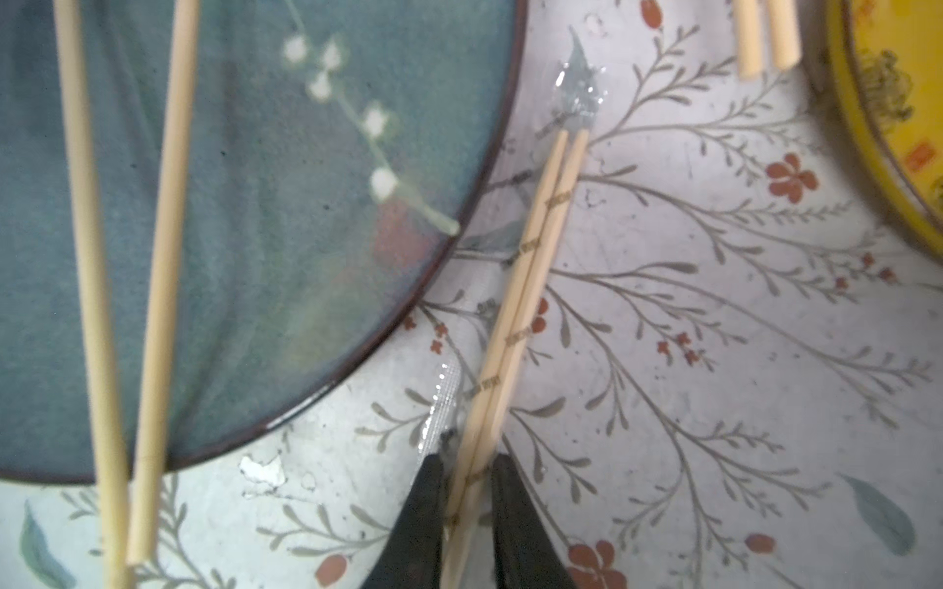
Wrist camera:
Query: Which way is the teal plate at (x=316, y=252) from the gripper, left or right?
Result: Relative to the end effector, the teal plate at (x=316, y=252) falls on the left.
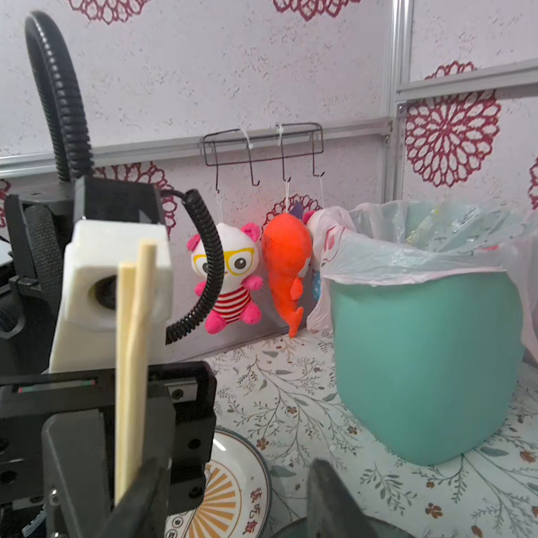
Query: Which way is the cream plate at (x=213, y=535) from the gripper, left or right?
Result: Relative to the end effector, the cream plate at (x=213, y=535) falls on the left.
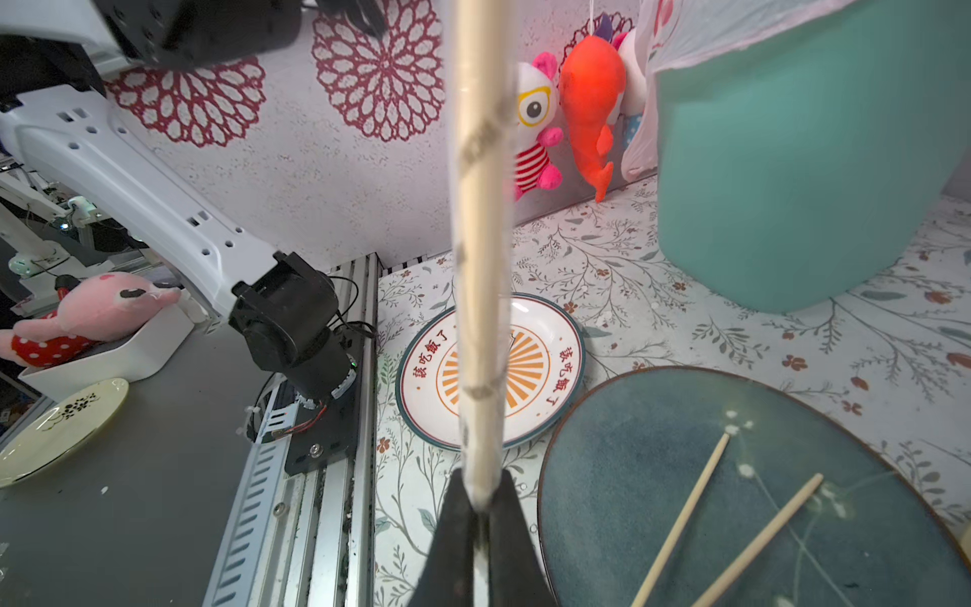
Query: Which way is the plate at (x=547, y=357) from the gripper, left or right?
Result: Relative to the end effector, the plate at (x=547, y=357) falls on the right.
